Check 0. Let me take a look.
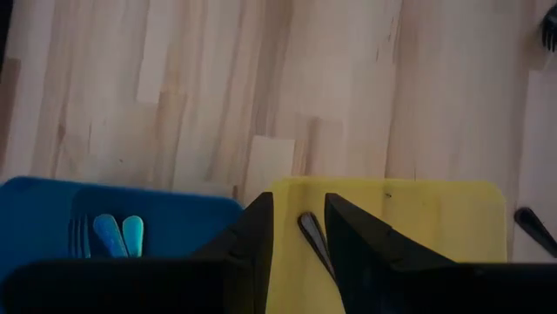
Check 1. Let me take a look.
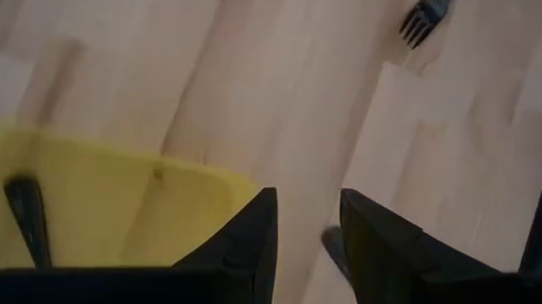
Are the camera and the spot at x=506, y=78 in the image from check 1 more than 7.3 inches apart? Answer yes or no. yes
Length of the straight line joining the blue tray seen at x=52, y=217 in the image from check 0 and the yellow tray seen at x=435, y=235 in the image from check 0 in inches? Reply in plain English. roughly 14.3 inches
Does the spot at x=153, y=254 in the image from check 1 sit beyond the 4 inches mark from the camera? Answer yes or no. yes
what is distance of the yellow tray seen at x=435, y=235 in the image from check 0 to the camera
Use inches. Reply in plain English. The yellow tray seen at x=435, y=235 in the image from check 0 sits about 11.0 inches away.
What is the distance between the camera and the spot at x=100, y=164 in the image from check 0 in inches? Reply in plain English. Estimated at 10.7 inches.
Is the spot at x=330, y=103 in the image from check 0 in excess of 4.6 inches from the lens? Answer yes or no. yes
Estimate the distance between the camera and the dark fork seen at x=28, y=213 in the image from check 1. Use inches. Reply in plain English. Close to 9.0 inches.
